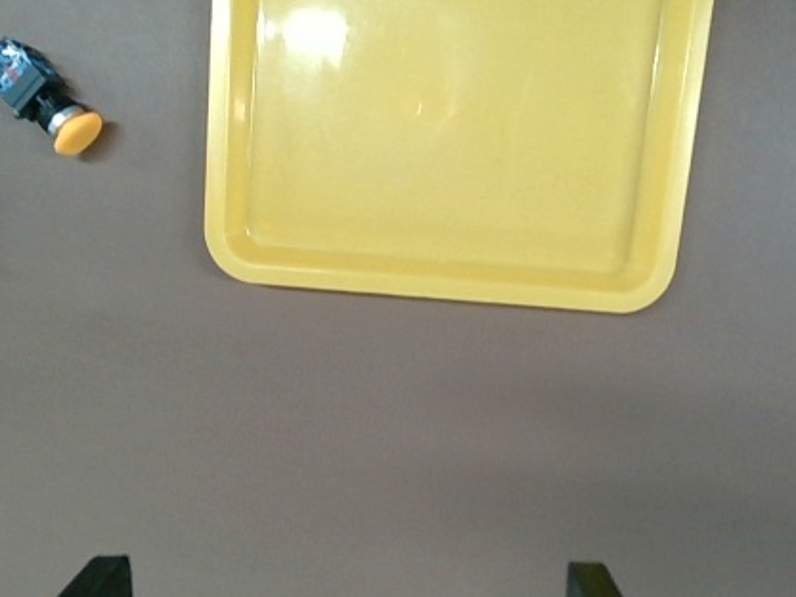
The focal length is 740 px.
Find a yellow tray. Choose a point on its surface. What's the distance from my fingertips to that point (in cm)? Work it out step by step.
Where the fingertips would meet: at (356, 578), depth: about 16.4 cm
Yellow tray: at (458, 96), depth: about 52.8 cm
Forward = object depth - fingertip depth = 52.8 - 16.4 = 36.4 cm
Right of the fingertips: about 4.9 cm
Down from the fingertips: about -21.1 cm
Distance = sqrt(forward^2 + right^2 + down^2) = sqrt(36.4^2 + 4.9^2 + (-21.1)^2) = 42.4 cm
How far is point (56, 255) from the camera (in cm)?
55.3
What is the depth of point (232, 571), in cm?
59.7
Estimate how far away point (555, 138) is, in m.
0.534
